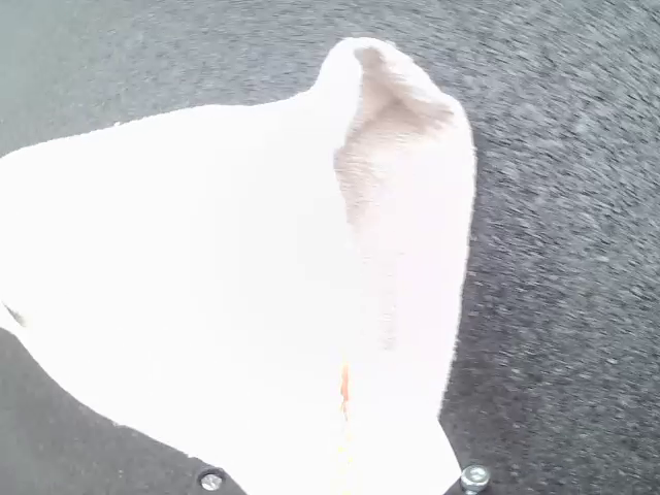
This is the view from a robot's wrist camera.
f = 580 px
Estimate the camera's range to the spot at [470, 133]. 159 millimeters
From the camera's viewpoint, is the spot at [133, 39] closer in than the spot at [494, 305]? no
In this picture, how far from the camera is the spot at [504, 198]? 155 millimeters
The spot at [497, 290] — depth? 154 millimeters
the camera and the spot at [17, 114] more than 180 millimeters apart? yes
